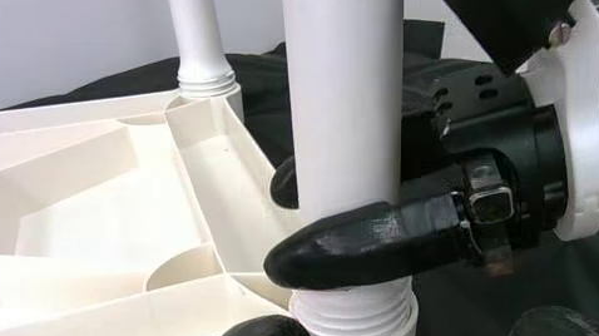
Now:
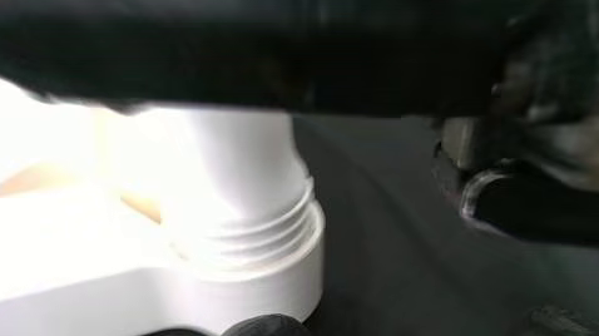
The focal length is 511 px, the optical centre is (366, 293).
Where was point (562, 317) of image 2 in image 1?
on the gripper
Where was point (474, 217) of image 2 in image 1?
moved
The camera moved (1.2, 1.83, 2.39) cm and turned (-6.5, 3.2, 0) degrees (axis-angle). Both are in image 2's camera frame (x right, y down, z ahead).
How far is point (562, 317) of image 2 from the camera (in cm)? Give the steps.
Match in image 1: it moves with the camera, so can't triangulate
Depth ~ 8.8 cm
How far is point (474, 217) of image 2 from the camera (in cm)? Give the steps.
Match in image 1: it moved, so can't triangulate
Depth ~ 7.0 cm
